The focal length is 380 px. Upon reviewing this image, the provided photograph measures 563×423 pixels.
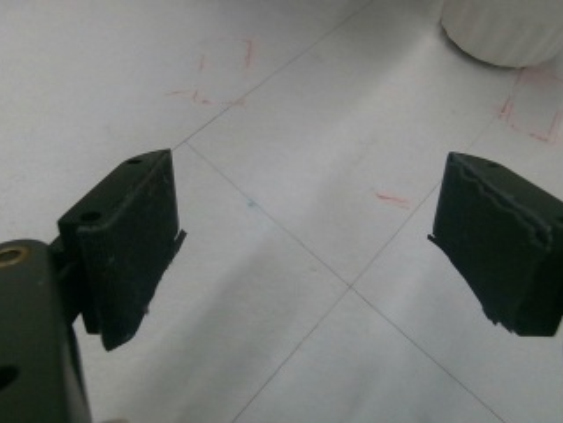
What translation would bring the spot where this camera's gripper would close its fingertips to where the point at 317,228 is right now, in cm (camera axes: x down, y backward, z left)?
(1.1, -4.3, -0.9)

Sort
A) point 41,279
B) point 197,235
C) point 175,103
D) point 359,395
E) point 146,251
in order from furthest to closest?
point 175,103
point 197,235
point 359,395
point 146,251
point 41,279

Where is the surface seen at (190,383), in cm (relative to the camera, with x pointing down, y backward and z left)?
(5.6, -12.4, 3.0)

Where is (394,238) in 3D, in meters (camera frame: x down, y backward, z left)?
(0.011, -0.150, -0.045)

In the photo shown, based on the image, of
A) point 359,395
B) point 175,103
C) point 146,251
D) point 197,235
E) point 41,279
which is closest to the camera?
point 41,279

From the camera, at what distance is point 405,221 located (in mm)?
154

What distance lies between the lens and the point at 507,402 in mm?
125

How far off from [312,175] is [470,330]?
8.4cm

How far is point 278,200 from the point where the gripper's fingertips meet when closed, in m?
0.05

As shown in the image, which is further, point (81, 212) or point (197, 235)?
point (197, 235)

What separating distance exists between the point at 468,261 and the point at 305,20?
6.46 inches

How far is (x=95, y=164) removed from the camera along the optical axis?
0.525 ft

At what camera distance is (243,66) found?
0.19 meters

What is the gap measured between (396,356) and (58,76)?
0.19m

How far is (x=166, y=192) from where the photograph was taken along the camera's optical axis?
0.10 meters

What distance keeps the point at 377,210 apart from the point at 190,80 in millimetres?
107

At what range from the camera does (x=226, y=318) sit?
134 millimetres

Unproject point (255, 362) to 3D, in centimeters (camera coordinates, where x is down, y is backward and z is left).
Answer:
(5.0, -12.8, 0.9)

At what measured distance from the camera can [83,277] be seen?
77mm

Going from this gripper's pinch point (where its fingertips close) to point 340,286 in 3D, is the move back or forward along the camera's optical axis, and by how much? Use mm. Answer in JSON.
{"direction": "forward", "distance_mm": 33}

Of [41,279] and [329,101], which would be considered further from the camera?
[329,101]

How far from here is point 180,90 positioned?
0.591 feet

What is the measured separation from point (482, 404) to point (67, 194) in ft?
0.56

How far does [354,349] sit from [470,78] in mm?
147

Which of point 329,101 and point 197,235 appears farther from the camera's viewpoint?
point 329,101

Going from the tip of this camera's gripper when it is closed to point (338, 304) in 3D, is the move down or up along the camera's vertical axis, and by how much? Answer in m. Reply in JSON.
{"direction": "down", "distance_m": 0.038}

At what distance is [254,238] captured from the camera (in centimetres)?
14.8
